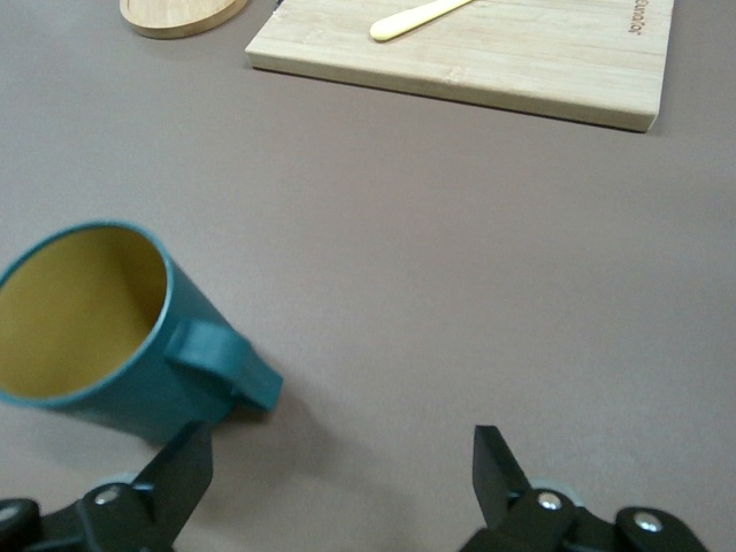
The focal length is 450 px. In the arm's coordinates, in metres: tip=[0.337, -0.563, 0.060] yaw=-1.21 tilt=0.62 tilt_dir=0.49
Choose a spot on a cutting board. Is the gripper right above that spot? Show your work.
Cutting board: pixel (576, 60)
Spot straight below the gripper: (365, 473)
Gap right in the picture ≈ 0.165 m
Gap up in the picture ≈ 0.278 m
Picture right, in the arm's axes = (cos(yaw), sin(yaw)) = (cos(-1.21), sin(-1.21)) = (0.353, -0.936)
Picture up, in the arm's axes = (-sin(yaw), cos(yaw)) = (0.936, 0.353)
Move = gap right × picture right + gap up × picture up = 0.165 × (0.353, -0.936) + 0.278 × (0.936, 0.353) = (0.318, -0.056) m
New position = tip + move = (0.337, -0.563) + (0.318, -0.056) = (0.655, -0.619) m
Distance to move = √(0.318² + (-0.056)²) = 0.323 m
Lined up (within 0.02 m)? 0.323 ≥ 0.02, so no
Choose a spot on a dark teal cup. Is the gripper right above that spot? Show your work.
Dark teal cup: pixel (113, 342)
Spot straight below the gripper: (365, 473)
Gap right in the picture ≈ -0.132 m
Gap up in the picture ≈ 0.064 m
Picture right, in the arm's axes = (cos(yaw), sin(yaw)) = (cos(-1.21), sin(-1.21)) = (0.353, -0.936)
Picture up, in the arm's axes = (-sin(yaw), cos(yaw)) = (0.936, 0.353)
Move = gap right × picture right + gap up × picture up = -0.132 × (0.353, -0.936) + 0.064 × (0.936, 0.353) = (0.013, 0.146) m
New position = tip + move = (0.337, -0.563) + (0.013, 0.146) = (0.350, -0.417) m
Distance to move = √(0.013² + 0.146²) = 0.147 m
Lined up (within 0.02 m)? 0.147 ≥ 0.02, so no
